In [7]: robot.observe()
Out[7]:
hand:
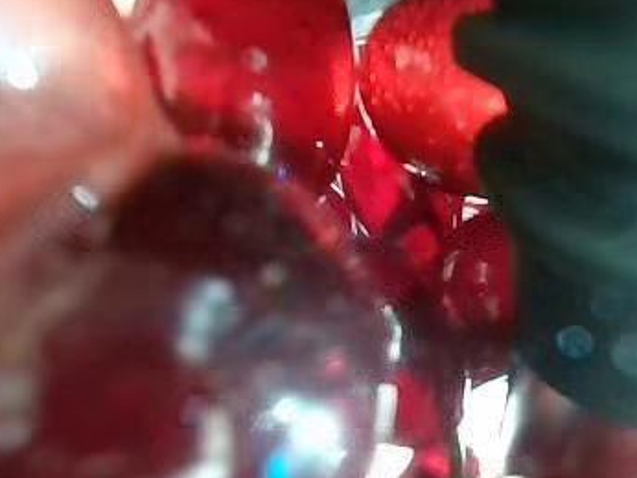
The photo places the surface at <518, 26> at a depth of 6.2 cm.
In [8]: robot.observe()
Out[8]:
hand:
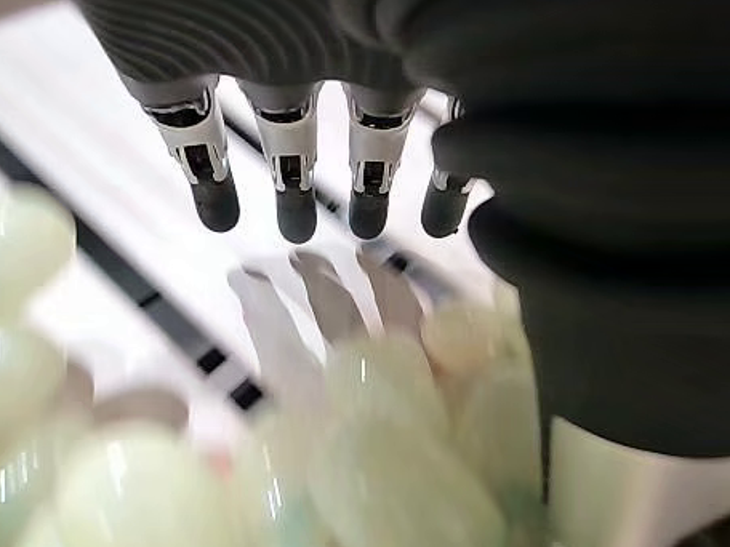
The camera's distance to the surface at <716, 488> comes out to 6.7 cm.
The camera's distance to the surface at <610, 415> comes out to 6.7 cm.
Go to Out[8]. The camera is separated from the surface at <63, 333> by 15.8 cm.
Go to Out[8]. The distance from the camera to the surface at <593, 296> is 6.0 cm.
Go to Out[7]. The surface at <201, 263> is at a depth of 7.2 cm.
